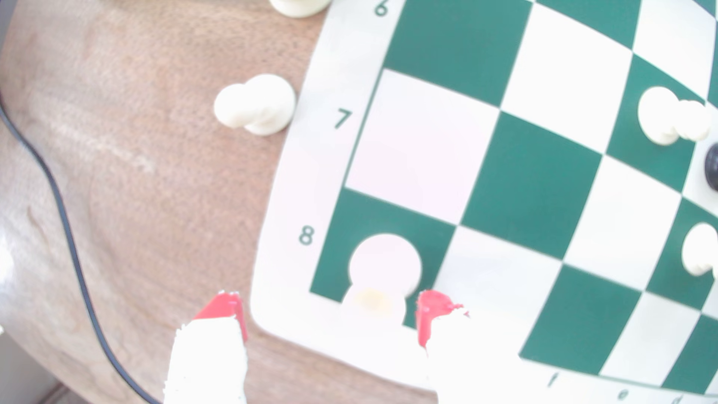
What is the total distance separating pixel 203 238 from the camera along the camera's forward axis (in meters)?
0.147

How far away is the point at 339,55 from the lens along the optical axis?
128 millimetres

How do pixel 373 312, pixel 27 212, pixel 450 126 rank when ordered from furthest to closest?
pixel 27 212, pixel 450 126, pixel 373 312

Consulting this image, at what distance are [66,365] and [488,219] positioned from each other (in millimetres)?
216

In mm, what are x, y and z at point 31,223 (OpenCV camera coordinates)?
(-163, 6, 156)

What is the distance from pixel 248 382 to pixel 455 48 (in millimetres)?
138

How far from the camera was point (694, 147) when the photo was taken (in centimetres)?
12.2

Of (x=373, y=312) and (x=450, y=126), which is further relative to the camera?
(x=450, y=126)

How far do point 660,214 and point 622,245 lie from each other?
0.019 metres

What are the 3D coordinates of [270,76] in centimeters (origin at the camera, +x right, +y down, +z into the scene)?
(-3.1, -4.0, 12.9)

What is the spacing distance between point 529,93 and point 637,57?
4.2cm

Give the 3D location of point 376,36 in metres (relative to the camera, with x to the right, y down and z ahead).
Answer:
(0.000, -0.051, 0.126)

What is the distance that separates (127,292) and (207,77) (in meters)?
0.091

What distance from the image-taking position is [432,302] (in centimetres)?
11.3

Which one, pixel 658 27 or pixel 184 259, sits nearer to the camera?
pixel 658 27

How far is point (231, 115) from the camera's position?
10.7 cm

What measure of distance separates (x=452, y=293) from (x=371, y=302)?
4.0cm

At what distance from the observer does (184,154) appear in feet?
0.462

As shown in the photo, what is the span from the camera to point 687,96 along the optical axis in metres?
0.118

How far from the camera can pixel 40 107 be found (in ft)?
0.465

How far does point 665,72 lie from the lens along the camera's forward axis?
0.385 feet

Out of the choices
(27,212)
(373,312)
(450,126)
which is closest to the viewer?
(373,312)
